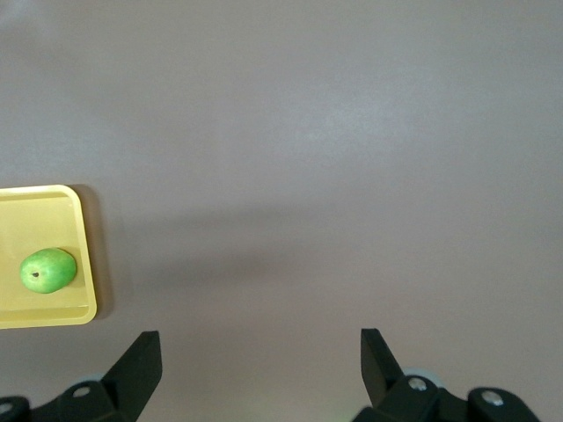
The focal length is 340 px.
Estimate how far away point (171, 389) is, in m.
0.685
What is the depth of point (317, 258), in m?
0.627
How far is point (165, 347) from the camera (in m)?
0.670
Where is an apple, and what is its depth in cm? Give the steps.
Position in the image: (47, 268)
Edge pixels: (38, 251), (57, 290)
Apparent size = sqrt((57 - 38)^2 + (290 - 251)^2) = 43 px
Real size ≈ 7.7 cm
Distance from the camera = focal length * real size / apparent size = 340 * 7.7 / 43 = 60.9 cm
